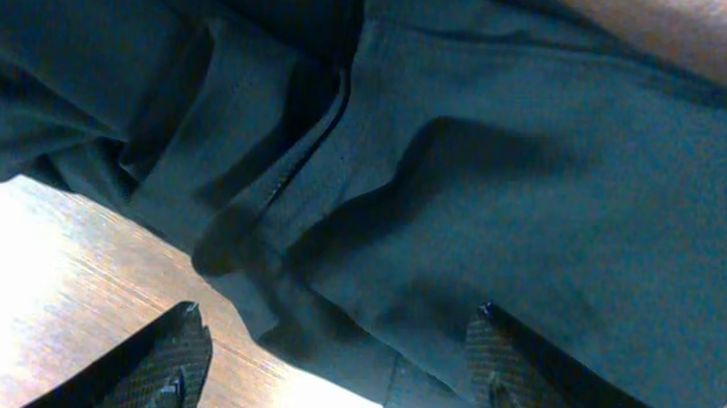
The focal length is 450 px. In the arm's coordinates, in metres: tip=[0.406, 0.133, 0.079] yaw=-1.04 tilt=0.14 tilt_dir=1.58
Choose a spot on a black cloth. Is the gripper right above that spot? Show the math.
Black cloth: pixel (408, 153)
Spot straight below the gripper: (356, 213)
Gap right in the image: about 0.016 m
Gap up in the image: about 0.019 m
Image right, in the arm's axes = (cos(yaw), sin(yaw)) = (cos(-1.04), sin(-1.04)) = (0.506, -0.862)
Image up, in the arm's axes = (-sin(yaw), cos(yaw)) = (0.862, 0.506)
Move = gap right * image right + gap up * image up = 0.016 * (0.506, -0.862) + 0.019 * (0.862, 0.506) = (0.024, -0.004) m
New position = tip + move = (0.406, 0.133) + (0.024, -0.004) = (0.430, 0.129) m
Distance to move = sqrt(0.024^2 + (-0.004)^2) = 0.024 m
Lined up (within 0.02 m)? 0.024 >= 0.02, so no
